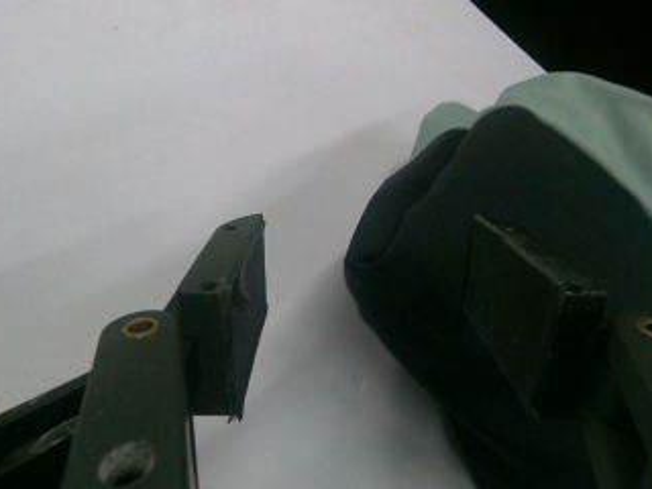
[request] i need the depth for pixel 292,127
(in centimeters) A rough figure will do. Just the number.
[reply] 22
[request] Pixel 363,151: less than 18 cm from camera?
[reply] nope
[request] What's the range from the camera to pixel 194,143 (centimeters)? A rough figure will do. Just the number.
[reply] 19
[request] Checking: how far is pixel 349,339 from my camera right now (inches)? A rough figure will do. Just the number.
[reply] 7
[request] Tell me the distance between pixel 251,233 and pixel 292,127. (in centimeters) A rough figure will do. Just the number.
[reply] 14
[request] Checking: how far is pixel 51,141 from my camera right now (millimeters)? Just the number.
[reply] 162
